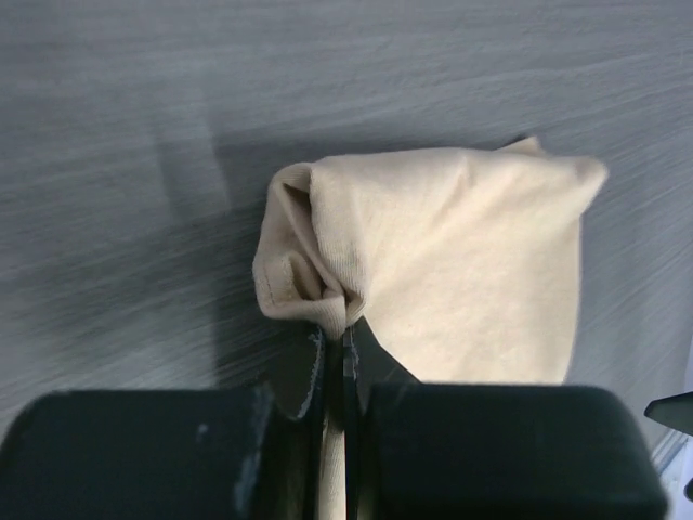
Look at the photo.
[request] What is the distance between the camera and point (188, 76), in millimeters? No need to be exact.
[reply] 142 mm.
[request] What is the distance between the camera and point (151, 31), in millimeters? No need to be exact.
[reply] 133 mm.
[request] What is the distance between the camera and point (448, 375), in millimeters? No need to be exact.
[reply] 231 mm.
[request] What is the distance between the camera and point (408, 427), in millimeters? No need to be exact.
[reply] 32 mm.
